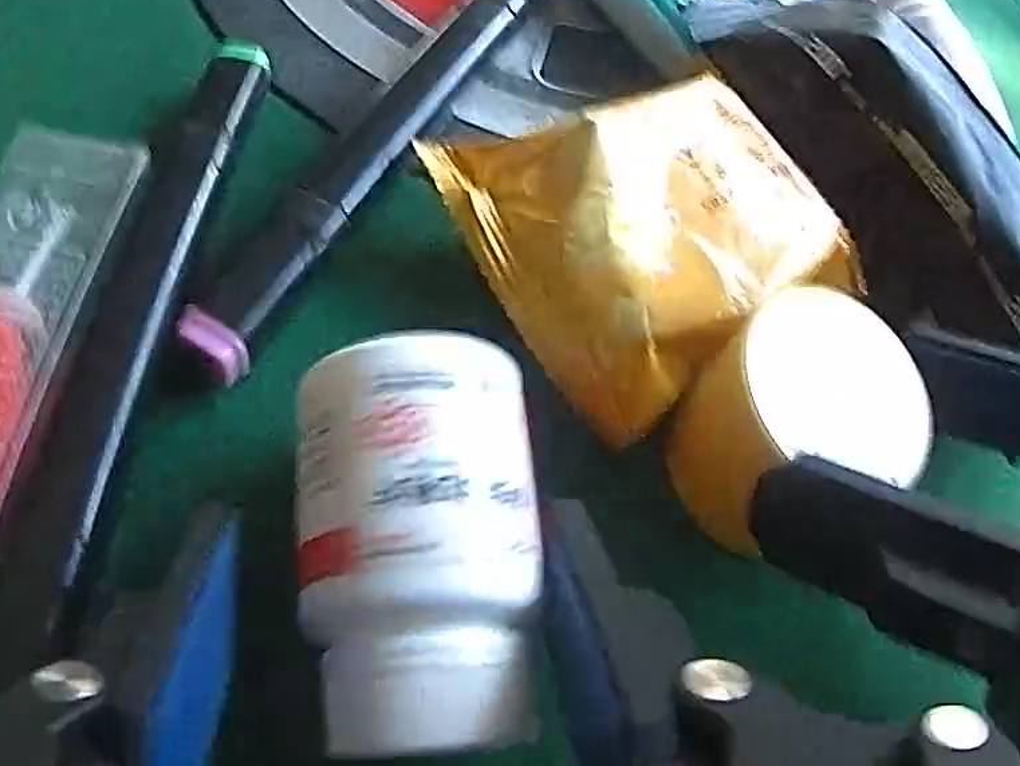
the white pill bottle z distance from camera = 10.0 centimeters.
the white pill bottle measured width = 3.3 centimeters.
